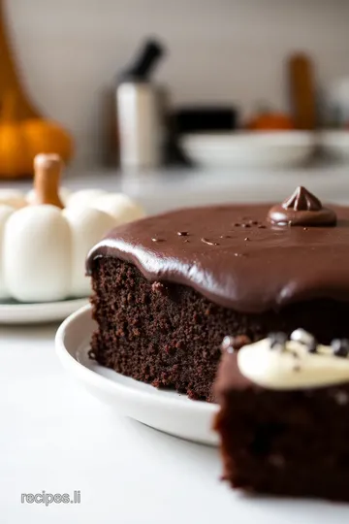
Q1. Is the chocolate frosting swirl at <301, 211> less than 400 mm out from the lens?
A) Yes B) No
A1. B)

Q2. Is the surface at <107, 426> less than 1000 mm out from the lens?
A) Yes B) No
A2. A)

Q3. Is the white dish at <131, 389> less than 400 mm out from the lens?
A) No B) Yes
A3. A)

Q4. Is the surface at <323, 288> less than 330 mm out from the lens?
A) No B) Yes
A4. A)

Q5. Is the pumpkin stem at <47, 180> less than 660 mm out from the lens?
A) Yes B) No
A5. B)

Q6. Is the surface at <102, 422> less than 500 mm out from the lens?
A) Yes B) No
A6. B)

